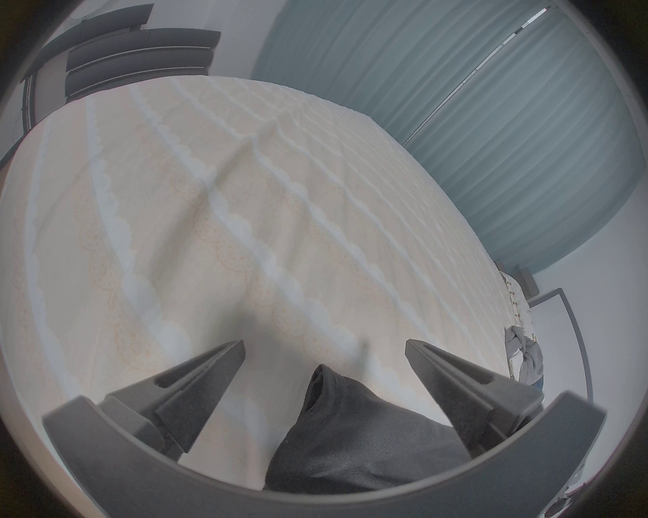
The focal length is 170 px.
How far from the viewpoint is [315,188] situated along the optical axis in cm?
19.1

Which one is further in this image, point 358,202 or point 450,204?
point 450,204

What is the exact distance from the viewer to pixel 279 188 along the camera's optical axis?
0.16 m

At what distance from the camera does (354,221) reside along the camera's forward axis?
0.20 meters

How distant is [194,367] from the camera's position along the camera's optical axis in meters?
0.05

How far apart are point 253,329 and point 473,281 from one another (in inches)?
20.43

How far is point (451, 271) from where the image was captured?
11.89 inches

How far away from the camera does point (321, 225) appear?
0.545ft

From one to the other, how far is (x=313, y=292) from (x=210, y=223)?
89mm

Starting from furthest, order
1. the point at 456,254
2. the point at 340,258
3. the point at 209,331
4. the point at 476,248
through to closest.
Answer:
the point at 476,248 → the point at 456,254 → the point at 340,258 → the point at 209,331

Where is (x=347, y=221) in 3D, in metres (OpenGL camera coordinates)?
(0.026, 0.041, -0.190)

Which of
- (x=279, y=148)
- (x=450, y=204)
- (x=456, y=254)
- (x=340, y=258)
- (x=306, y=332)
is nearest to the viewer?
(x=306, y=332)

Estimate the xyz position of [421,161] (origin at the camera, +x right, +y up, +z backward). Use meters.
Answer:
(0.755, 0.752, -1.132)

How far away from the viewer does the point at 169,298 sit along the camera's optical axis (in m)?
0.07

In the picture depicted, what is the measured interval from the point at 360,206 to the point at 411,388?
0.701 ft

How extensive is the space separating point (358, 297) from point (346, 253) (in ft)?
0.14

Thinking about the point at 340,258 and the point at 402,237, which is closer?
the point at 340,258

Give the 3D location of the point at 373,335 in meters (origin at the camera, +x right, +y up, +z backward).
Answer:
(0.042, -0.064, -0.136)

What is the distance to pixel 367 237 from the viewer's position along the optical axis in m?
0.20

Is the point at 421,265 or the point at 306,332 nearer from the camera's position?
the point at 306,332

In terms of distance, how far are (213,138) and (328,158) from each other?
164 millimetres

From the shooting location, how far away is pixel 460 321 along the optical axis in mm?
233

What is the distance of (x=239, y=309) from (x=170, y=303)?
3.9cm
